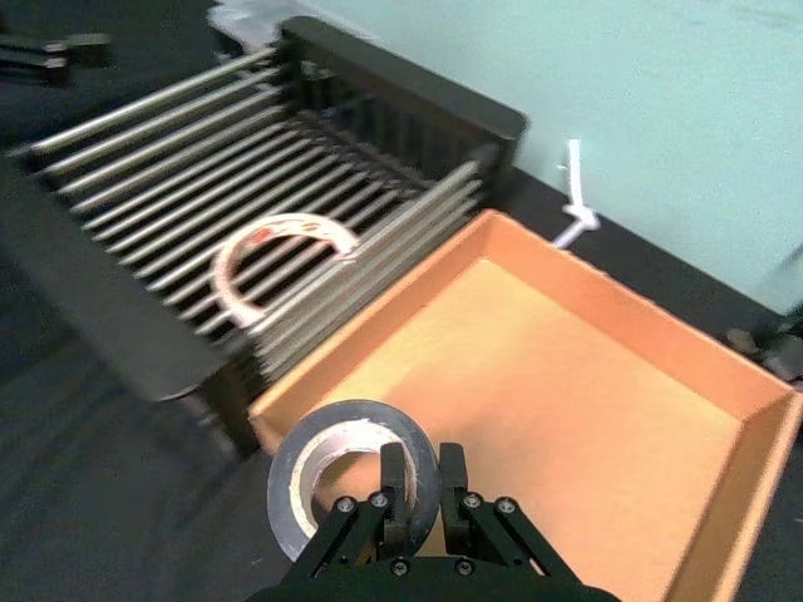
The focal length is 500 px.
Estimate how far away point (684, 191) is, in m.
0.34
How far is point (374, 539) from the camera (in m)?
0.15
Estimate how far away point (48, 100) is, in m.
0.45
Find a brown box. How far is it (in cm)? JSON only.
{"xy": [640, 442], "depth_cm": 27.0}
